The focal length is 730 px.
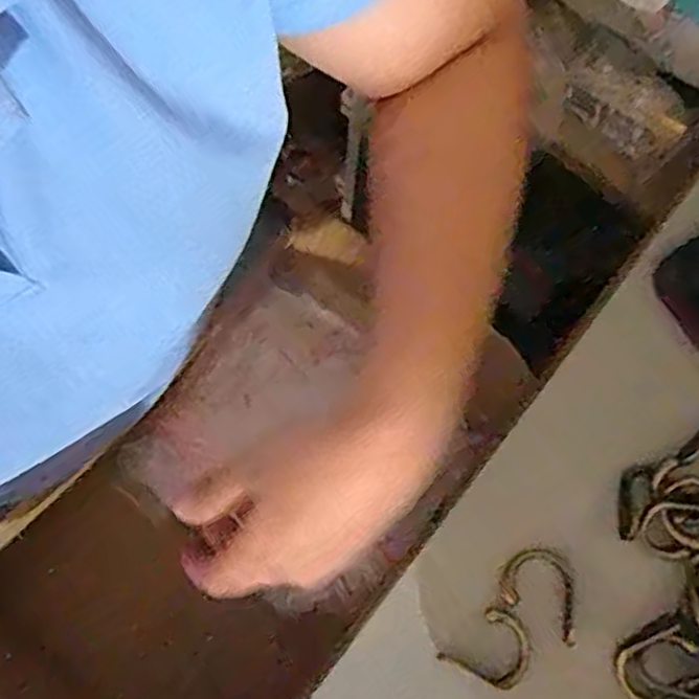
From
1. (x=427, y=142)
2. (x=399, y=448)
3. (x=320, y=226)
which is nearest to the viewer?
(x=399, y=448)

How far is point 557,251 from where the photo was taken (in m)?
0.525

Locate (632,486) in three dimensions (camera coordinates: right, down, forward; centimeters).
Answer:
(14.5, 7.0, 37.5)

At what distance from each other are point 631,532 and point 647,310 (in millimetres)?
131

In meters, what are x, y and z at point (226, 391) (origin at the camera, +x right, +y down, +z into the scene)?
(-0.088, 0.030, 0.522)

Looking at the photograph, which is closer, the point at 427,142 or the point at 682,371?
the point at 427,142

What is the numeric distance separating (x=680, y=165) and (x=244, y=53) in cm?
35.0

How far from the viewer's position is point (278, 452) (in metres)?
0.310

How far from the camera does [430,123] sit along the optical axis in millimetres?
350

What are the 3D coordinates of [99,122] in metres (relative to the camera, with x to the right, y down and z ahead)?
(-0.081, -0.073, 0.237)

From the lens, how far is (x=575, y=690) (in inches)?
14.23

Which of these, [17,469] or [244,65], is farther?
[17,469]

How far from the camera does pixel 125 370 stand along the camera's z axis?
32.8cm

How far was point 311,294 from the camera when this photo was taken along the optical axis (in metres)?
0.522

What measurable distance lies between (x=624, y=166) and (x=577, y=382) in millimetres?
175

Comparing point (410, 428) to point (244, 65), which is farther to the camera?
point (410, 428)

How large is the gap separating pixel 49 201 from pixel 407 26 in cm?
19.0

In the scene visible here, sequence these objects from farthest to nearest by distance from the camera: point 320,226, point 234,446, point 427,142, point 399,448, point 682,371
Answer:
1. point 234,446
2. point 320,226
3. point 682,371
4. point 427,142
5. point 399,448

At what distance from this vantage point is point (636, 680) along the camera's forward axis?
0.358 metres

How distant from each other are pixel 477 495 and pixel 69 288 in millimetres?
251

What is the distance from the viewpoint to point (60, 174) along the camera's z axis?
24.5cm

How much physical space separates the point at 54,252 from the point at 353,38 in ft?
0.603

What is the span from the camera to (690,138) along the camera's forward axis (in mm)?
494
